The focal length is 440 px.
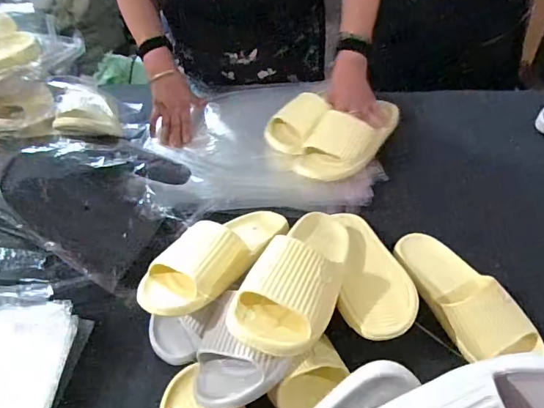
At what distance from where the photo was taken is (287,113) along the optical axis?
33.55 inches

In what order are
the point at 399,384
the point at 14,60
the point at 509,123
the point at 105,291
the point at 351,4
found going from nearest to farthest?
1. the point at 399,384
2. the point at 105,291
3. the point at 14,60
4. the point at 351,4
5. the point at 509,123

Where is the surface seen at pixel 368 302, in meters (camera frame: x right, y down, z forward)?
(0.122, 0.125, 0.560)

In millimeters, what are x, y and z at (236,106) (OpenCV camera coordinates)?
(-79, -217, 977)

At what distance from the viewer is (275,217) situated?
2.258ft

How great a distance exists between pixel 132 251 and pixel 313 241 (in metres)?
0.272

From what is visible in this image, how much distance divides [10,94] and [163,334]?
47.6 cm

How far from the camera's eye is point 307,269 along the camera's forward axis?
19.90 inches

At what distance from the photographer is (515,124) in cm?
92.0

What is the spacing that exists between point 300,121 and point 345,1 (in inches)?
9.68

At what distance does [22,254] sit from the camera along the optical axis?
65.9 cm

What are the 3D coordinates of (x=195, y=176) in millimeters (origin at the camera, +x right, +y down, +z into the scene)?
(-130, -47, 745)

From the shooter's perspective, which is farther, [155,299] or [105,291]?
[105,291]

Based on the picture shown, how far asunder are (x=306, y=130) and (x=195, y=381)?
0.474m

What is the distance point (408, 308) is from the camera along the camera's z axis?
21.58 inches

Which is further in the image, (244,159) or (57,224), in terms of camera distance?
(244,159)

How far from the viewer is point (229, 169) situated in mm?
801

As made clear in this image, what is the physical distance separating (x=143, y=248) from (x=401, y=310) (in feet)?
1.261

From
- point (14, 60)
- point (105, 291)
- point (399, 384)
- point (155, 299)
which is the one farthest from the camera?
point (14, 60)

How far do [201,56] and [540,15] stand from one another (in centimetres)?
89.6

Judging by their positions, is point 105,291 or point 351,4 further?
point 351,4

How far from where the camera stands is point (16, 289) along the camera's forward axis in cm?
56.4

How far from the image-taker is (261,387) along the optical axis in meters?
0.484
